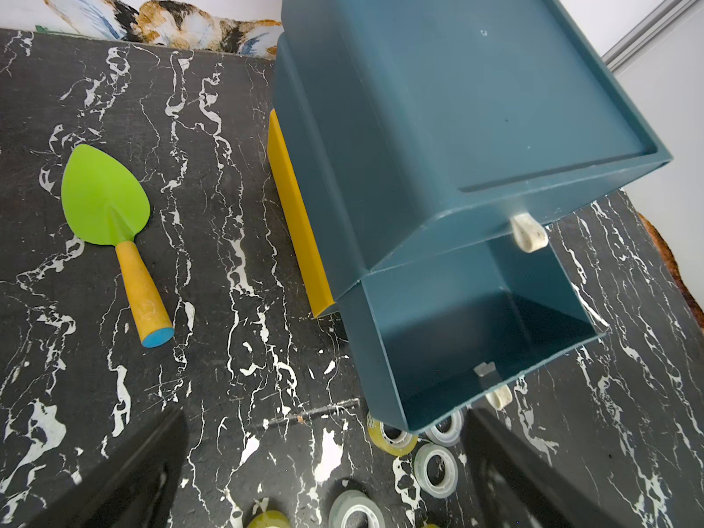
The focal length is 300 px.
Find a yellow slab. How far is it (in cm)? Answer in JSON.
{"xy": [298, 219], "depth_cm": 28.5}
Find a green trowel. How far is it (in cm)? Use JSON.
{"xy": [106, 197], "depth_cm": 29.9}
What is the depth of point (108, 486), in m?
0.07
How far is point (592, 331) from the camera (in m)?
0.23
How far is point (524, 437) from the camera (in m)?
0.34
